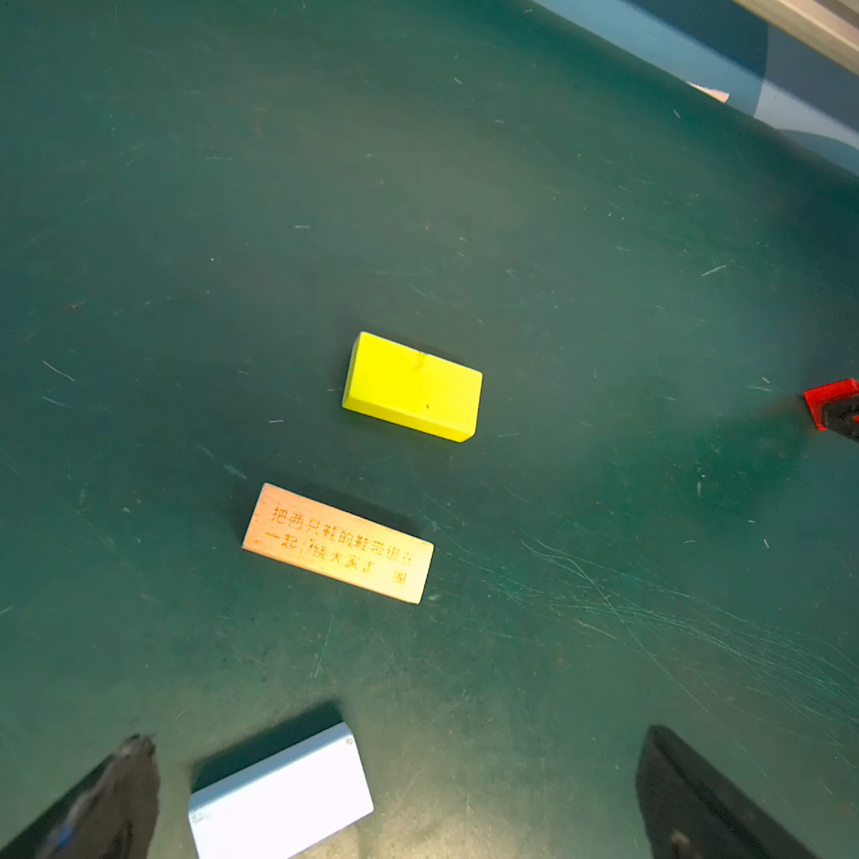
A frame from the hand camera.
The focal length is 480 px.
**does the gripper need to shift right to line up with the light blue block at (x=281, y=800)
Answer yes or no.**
no

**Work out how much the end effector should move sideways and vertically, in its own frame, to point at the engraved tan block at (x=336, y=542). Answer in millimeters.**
25 mm left, 29 mm down

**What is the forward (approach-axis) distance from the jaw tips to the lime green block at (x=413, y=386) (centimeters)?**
approx. 13 cm

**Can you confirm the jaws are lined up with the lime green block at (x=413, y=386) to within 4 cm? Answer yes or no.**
yes

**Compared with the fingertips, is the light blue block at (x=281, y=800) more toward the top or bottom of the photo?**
bottom

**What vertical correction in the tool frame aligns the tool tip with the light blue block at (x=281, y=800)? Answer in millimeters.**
90 mm down

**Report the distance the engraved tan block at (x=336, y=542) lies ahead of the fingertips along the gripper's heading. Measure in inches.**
approx. 4 in

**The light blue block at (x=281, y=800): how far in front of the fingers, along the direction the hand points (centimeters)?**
approx. 3 cm

